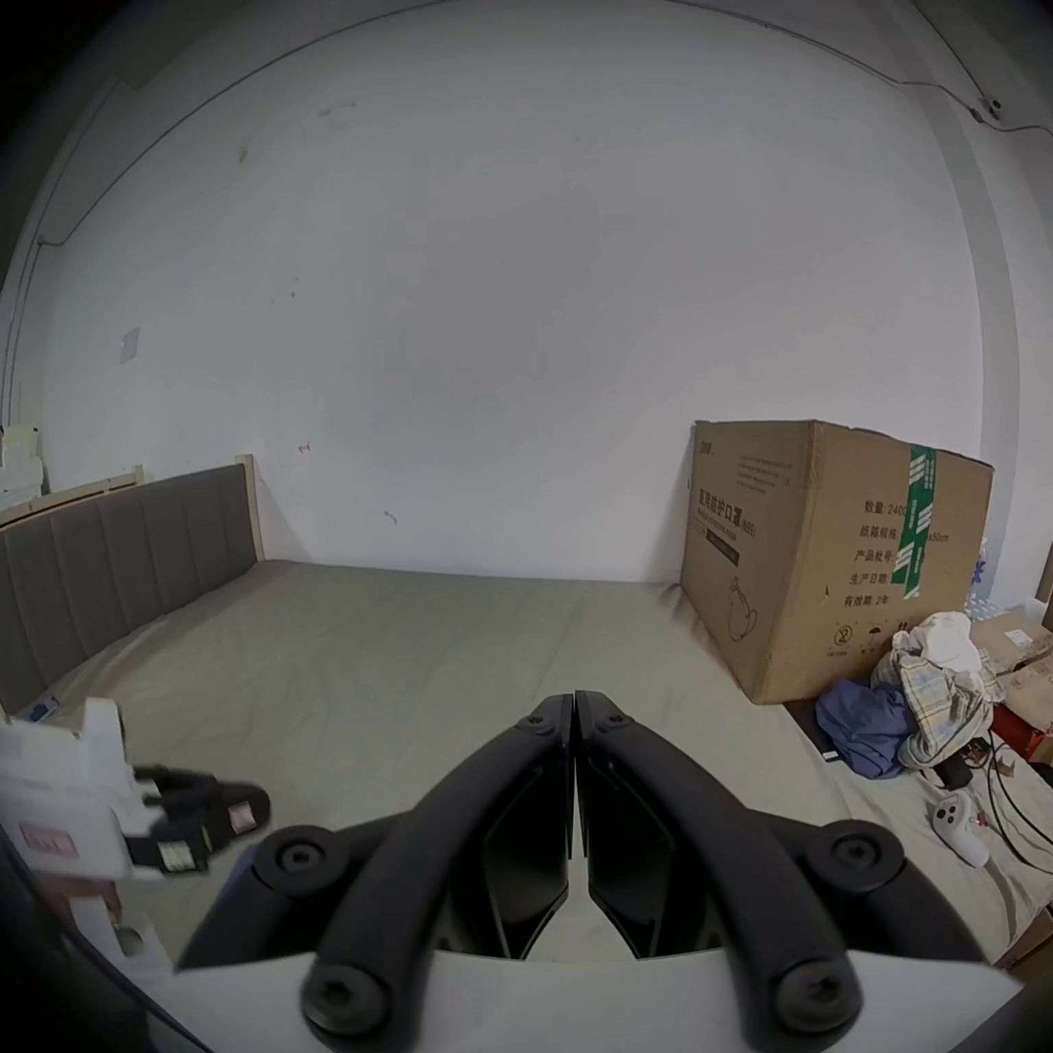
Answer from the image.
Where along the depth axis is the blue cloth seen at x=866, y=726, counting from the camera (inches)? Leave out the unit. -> 17.9
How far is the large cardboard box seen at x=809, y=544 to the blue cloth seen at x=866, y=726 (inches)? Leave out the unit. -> 12.3
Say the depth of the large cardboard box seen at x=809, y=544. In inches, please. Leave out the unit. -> 21.3
